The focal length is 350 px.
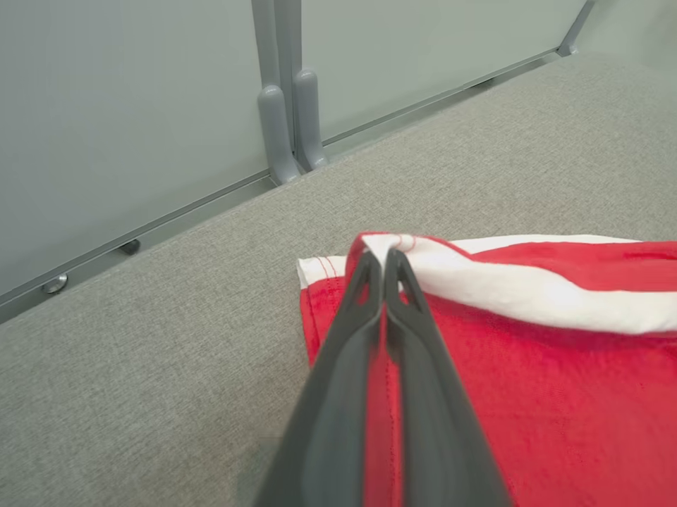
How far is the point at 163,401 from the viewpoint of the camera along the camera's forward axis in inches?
6.76

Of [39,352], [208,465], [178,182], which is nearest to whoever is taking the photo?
[208,465]

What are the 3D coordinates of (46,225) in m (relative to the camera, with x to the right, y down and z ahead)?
(-0.363, -0.035, 0.447)

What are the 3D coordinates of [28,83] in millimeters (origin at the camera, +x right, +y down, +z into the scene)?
(-289, -159, 326)

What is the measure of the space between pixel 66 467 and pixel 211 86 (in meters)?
0.418

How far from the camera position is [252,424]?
166mm

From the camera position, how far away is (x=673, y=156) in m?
0.304

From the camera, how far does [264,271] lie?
0.213m

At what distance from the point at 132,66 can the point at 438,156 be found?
336mm

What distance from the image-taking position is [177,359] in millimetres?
183

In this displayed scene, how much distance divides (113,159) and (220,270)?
0.328 m

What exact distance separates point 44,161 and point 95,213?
0.099 metres

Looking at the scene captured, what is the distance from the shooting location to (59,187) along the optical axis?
0.422 metres

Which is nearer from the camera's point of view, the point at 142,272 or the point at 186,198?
the point at 142,272

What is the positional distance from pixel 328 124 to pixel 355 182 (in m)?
0.413

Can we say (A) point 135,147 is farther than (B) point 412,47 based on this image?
No

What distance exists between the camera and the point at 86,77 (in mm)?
351

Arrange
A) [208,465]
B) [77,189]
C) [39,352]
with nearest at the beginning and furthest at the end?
[208,465]
[39,352]
[77,189]

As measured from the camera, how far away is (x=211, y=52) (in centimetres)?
40.6

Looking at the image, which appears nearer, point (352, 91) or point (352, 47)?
point (352, 47)

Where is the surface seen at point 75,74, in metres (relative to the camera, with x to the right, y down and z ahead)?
(-0.258, -0.176, 0.344)

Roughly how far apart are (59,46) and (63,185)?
165mm

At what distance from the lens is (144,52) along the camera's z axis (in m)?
0.366
